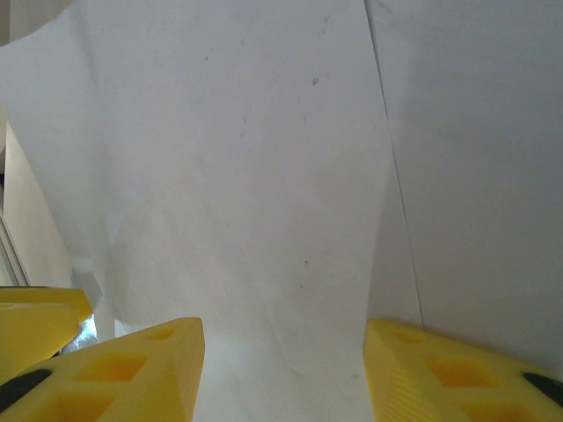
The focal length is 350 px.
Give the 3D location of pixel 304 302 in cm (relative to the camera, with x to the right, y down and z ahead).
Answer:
(0.8, 2.9, 10.8)

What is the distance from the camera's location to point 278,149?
0.11 metres

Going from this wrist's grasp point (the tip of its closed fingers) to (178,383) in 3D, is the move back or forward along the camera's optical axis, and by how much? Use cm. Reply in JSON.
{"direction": "back", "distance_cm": 2.0}

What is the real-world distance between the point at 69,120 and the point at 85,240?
0.08 meters

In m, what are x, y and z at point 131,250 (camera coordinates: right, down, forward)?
(-0.079, 0.021, 0.184)

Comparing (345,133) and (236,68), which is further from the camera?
(236,68)

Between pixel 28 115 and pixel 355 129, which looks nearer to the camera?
pixel 355 129

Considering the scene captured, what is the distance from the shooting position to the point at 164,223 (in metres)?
0.16

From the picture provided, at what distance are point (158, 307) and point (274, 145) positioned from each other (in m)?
0.11

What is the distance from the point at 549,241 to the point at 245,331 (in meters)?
0.10

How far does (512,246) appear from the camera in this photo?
69mm

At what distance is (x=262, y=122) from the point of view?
0.364ft

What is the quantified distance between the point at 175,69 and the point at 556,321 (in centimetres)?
14.4

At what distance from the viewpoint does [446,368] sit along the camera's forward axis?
7.1cm

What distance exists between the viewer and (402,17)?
7.9cm

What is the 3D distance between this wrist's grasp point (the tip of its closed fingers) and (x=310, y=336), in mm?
17

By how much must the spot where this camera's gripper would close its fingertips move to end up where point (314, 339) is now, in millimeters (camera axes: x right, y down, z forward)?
(9, 6, 13)

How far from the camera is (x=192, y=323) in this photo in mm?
86

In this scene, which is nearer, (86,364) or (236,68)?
(86,364)

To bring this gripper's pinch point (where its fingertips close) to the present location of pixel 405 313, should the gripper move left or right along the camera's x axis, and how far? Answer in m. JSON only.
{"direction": "right", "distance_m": 0.030}

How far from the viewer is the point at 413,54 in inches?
3.07

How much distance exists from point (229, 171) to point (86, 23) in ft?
0.47

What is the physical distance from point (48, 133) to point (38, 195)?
0.07 meters

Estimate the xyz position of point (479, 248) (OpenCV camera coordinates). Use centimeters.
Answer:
(4.3, 0.8, 7.3)

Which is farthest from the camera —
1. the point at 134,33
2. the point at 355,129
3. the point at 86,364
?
the point at 134,33

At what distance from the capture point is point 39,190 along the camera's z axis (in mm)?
289

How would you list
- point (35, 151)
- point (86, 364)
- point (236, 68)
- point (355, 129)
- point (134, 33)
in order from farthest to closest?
point (35, 151) → point (134, 33) → point (236, 68) → point (355, 129) → point (86, 364)
